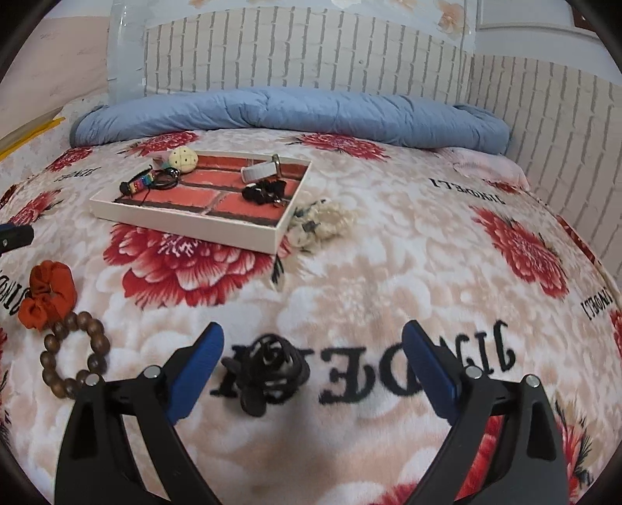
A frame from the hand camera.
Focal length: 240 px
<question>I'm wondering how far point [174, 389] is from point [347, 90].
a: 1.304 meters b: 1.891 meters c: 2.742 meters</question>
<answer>a</answer>
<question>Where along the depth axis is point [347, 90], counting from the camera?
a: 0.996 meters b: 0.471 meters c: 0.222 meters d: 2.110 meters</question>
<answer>a</answer>
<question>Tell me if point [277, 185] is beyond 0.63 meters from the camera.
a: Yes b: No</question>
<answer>b</answer>
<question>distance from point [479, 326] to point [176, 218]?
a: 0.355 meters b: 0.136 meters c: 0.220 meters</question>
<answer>a</answer>
